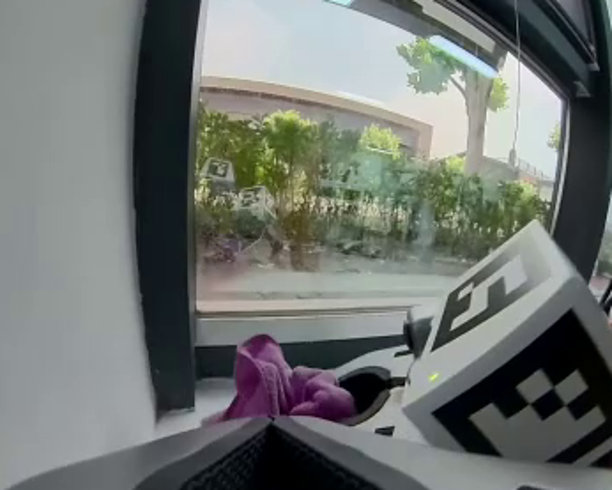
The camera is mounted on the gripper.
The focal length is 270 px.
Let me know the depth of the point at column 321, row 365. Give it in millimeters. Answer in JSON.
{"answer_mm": 347}

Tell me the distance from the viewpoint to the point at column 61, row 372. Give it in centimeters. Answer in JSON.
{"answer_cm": 7.7}

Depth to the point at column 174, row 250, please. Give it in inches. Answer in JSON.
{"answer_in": 8.1}

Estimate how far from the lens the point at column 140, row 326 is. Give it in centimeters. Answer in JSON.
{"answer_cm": 19.9}

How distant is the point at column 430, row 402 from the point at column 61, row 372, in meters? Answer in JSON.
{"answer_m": 0.142}

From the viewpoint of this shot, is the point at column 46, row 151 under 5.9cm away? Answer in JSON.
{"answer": false}

